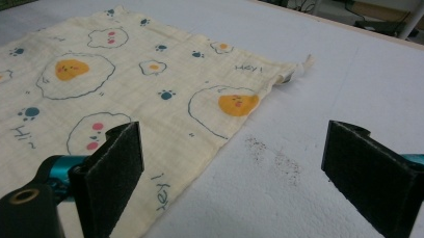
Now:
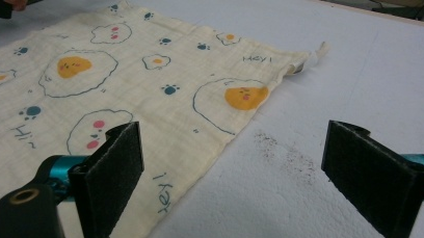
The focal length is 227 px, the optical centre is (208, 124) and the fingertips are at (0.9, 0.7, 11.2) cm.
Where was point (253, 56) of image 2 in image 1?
[245, 66]
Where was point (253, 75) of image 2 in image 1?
[244, 83]
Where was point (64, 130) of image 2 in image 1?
[64, 131]
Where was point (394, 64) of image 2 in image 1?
[373, 77]
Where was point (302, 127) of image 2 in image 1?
[289, 133]
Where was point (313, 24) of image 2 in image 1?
[300, 37]
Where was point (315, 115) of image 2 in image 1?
[301, 123]
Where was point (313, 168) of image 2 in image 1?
[298, 171]
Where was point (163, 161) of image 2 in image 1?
[161, 163]
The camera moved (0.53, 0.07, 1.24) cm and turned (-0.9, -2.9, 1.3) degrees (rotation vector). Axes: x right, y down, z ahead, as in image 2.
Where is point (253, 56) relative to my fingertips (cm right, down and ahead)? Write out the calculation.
Same point in image 1: (245, 66)
Lens distortion: small
With the camera's turn undone = (245, 66) rotated by (0.9, 2.9, -1.3) degrees = (256, 61)
Parallax in y = 61 − 56 = 5 px, too small to triangulate
Estimated depth ≈ 24.7 cm
Right of the camera = (x − centre x) × depth ÷ focal length = (253 − 208) × 24.7 ÷ 227 = 4.9 cm
Down from the camera = (y − centre y) × depth ÷ focal length = (56 − 124) × 24.7 ÷ 227 = -7.4 cm
Offset = (right, down, depth) − fingertips = (4.9, -7.4, 24.7) − (0.9, 0.7, 11.2) = (4.0, -8.1, 13.5) cm
Would the fingertips close on that exact spot? no
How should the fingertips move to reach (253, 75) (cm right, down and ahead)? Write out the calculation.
Same point in image 1: (244, 83)
Lens distortion: small
With the camera's turn undone = (244, 83) rotated by (0.9, 2.9, -1.3) degrees = (255, 78)
Parallax in y = 78 − 75 = 3 px, too small to triangulate
Estimated depth ≈ 22.6 cm
Right of the camera = (x − centre x) × depth ÷ focal length = (253 − 208) × 22.6 ÷ 227 = 4.5 cm
Down from the camera = (y − centre y) × depth ÷ focal length = (75 − 124) × 22.6 ÷ 227 = -4.9 cm
Offset = (right, down, depth) − fingertips = (4.5, -4.9, 22.6) − (0.9, 0.7, 11.2) = (3.6, -5.6, 11.4) cm
Would the fingertips close on that exact spot? no
